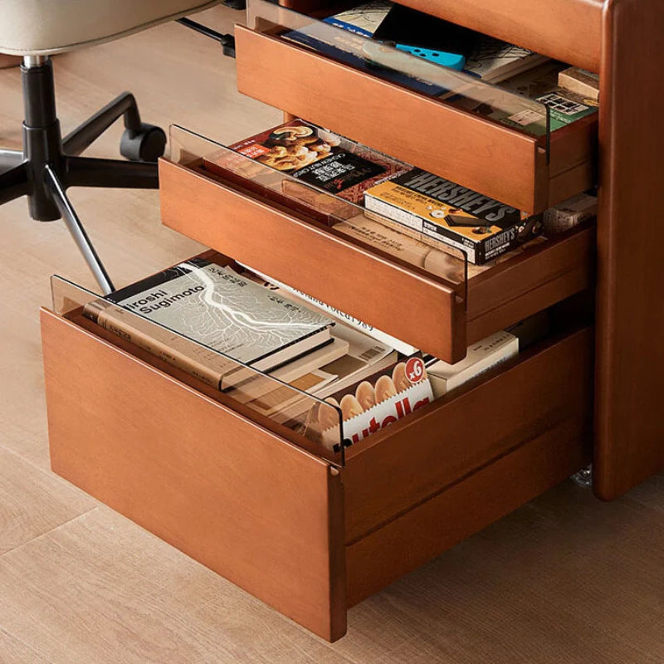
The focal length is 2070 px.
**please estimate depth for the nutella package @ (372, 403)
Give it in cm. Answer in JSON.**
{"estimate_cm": 192.2}

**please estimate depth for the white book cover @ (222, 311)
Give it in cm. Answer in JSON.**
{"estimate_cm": 203.4}

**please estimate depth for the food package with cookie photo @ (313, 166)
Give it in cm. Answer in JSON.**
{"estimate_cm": 208.2}

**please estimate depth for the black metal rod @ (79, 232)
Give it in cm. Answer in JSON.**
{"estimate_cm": 251.8}

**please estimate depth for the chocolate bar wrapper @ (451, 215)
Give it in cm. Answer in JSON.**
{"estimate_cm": 196.9}

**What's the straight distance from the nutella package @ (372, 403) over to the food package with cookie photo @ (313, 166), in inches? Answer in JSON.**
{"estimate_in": 11.3}

